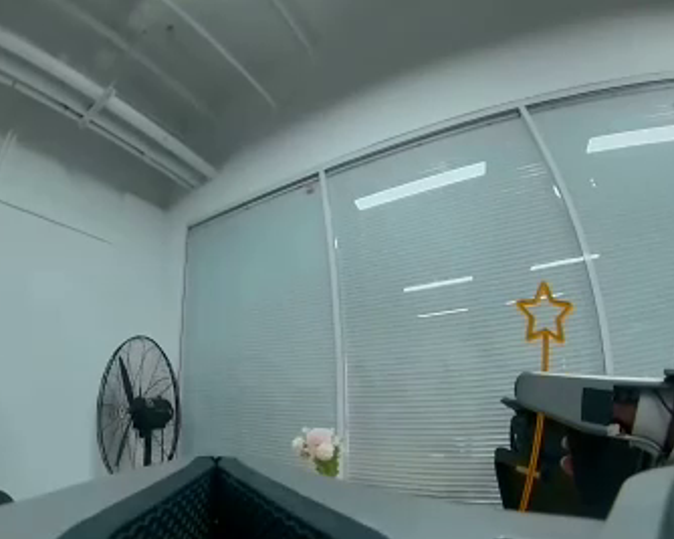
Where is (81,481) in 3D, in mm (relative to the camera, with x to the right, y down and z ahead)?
(-1394, 1259, 1082)

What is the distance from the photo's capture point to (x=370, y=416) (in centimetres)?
136.7

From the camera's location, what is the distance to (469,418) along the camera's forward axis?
124.7 cm

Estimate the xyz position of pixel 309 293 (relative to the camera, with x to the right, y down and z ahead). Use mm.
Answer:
(-143, 131, 1676)

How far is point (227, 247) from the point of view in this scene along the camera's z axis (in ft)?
6.574

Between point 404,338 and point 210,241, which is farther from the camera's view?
point 210,241

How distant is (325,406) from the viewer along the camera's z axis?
143.9cm

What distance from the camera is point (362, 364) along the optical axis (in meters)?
1.466

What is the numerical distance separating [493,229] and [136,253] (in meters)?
2.256

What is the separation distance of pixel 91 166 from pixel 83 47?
100.6 centimetres

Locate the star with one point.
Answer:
(545,313)

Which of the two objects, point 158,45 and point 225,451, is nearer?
point 225,451

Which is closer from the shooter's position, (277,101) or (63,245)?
(63,245)

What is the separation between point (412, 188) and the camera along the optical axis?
1.673 m

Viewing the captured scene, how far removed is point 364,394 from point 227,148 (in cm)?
206.8

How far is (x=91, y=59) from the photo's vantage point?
162.7 cm

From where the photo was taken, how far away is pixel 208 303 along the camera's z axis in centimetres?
190.1

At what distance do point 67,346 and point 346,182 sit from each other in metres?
1.946
